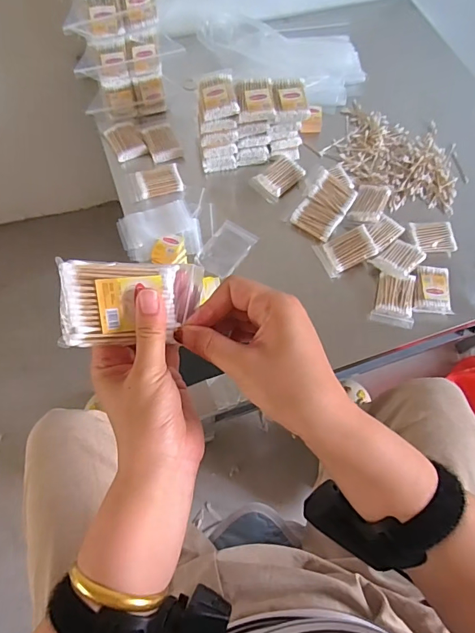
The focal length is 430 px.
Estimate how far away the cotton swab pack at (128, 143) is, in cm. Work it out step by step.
Endpoints: (116, 123), (135, 159)
Physical size: about 7.2 cm
Size in the image = sqrt((135 - 116)^2 + (159 - 123)^2) = 41 px
Distance = focal length * physical size / size in the image = 430 * 7.2 / 41 = 75.5 cm
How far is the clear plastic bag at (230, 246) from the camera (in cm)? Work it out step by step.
Endpoints: (244, 228), (206, 273)
Physical size: about 9.4 cm
Size in the image = sqrt((244 - 206)^2 + (273 - 228)^2) = 59 px
Distance = focal length * physical size / size in the image = 430 * 9.4 / 59 = 68.5 cm
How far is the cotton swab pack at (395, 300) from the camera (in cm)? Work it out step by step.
Endpoints: (392, 277), (392, 326)
Physical size: about 7.5 cm
Size in the image = 326 - 277 = 49 px
Distance = focal length * physical size / size in the image = 430 * 7.5 / 49 = 65.8 cm
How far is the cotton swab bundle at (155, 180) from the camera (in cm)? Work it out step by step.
Endpoints: (134, 187), (181, 177)
Physical size: about 8.1 cm
Size in the image = sqrt((181 - 134)^2 + (187 - 177)^2) = 48 px
Distance = focal length * physical size / size in the image = 430 * 8.1 / 48 = 72.6 cm
